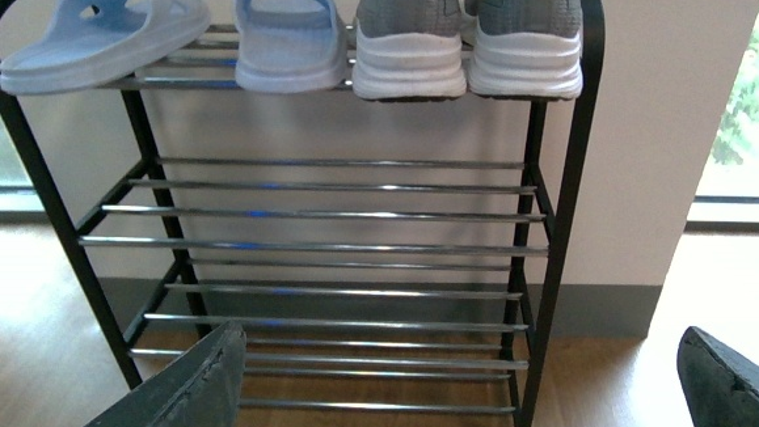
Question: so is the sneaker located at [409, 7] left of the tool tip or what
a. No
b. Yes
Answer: b.

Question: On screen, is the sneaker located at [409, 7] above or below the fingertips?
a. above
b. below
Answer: a.

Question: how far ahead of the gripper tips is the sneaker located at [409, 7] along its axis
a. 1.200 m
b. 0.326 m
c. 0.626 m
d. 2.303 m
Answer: b.

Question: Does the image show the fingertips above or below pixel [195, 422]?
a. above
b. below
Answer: a.

